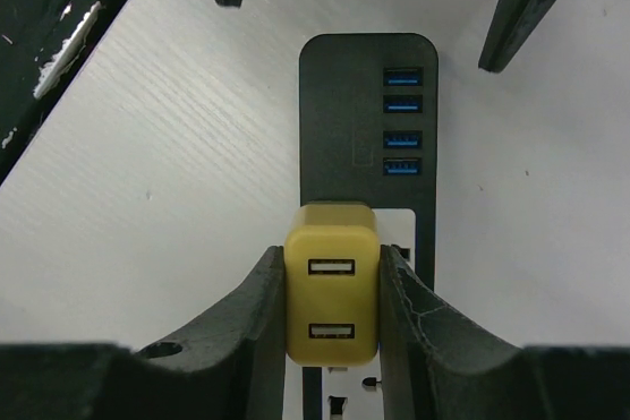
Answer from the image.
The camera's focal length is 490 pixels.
Operator: gap between jaw tips and the yellow adapter?
Robot: 2.0 cm
